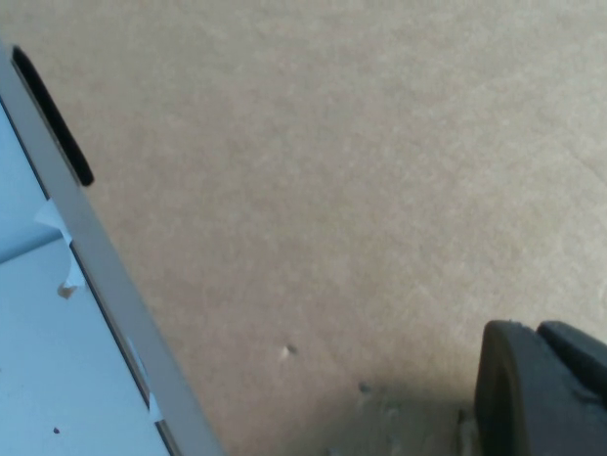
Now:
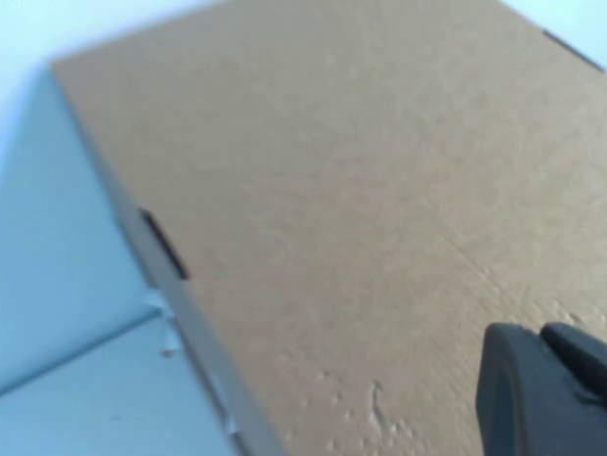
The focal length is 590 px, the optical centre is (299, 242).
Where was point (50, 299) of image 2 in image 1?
out of view
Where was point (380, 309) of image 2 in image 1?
[472, 253]
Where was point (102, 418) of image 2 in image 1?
out of view
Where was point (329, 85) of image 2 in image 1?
out of view
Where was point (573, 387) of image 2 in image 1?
on the gripper
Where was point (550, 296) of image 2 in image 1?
out of view
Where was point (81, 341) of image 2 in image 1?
out of view
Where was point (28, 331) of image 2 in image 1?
out of view
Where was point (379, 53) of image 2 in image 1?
out of view
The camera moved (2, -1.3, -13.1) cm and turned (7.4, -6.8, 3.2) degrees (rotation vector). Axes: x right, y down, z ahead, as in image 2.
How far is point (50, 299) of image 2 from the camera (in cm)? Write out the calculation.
Same point in image 1: out of view, so can't triangulate
Depth by eye ≈ 51.6 cm
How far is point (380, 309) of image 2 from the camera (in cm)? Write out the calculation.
Same point in image 1: (472, 253)
Lens distortion: small
Without the rotation = (472, 253) rotated by (-7.4, 6.8, -3.2) degrees = (556, 320)
Shift in x = 556 − 380 = 176 px
Pixels from centre = 556 − 299 = 257 px
Depth = (focal length × move right − pixels from centre × move ahead) / shift = (590 × 2 − 257 × (-13.1)) / 176 = (1180 − (-3366.7)) / 176 = 4546.7 / 176 = 25.8 cm
